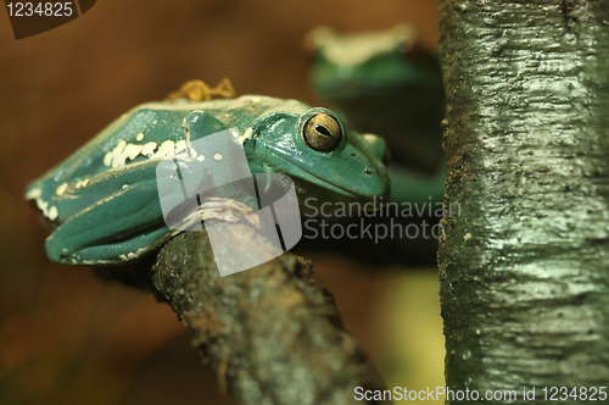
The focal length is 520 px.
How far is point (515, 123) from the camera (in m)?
0.084
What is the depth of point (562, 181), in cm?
7.9
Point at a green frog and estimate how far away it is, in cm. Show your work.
Position in the image: (160, 132)
Edges: (35, 205), (379, 137)
Size in pixels = sqrt((379 - 35)**2 + (205 - 137)**2) = 351 px
Real size ~ 7.0 cm
Distance from the camera = focal length * real size / size in pixels = 520 * 7.0 / 351 = 10.4 cm
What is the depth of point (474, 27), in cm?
9.1
